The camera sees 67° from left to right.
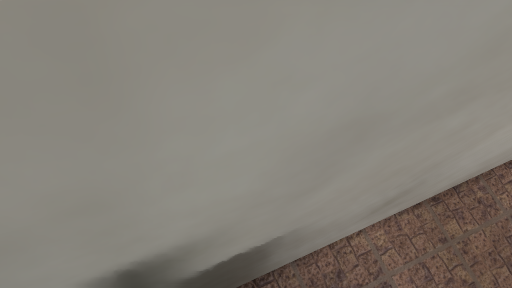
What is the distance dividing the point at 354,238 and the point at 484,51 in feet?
5.237

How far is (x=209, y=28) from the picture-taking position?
0.641 feet

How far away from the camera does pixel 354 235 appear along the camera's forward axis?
1.891 metres

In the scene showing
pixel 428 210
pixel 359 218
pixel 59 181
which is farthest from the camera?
pixel 428 210

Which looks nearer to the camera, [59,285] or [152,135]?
[152,135]

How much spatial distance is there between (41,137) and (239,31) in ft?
0.401

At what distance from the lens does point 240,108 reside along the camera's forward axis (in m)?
0.283

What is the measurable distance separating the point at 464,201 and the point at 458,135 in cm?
151.2

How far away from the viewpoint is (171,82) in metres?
0.221

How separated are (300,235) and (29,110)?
96.0 centimetres

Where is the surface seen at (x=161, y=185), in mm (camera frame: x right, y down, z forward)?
(-83, 37, 344)

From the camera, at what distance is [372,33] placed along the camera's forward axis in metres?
0.271

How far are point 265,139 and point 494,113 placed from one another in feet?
1.933

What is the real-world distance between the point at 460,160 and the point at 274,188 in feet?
2.896

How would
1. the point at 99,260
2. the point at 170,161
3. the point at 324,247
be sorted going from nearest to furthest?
the point at 170,161
the point at 99,260
the point at 324,247

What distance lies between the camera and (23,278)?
1.314 feet

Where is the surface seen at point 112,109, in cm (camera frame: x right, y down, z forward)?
(-8.0, -1.9, 21.9)

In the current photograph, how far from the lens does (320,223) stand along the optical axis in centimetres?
104.3

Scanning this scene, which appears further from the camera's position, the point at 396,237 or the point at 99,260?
the point at 396,237

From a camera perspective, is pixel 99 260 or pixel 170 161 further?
pixel 99 260

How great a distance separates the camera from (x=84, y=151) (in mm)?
244

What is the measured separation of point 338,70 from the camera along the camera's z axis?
29.8cm

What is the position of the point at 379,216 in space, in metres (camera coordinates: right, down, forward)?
(0.538, 0.316, 1.700)
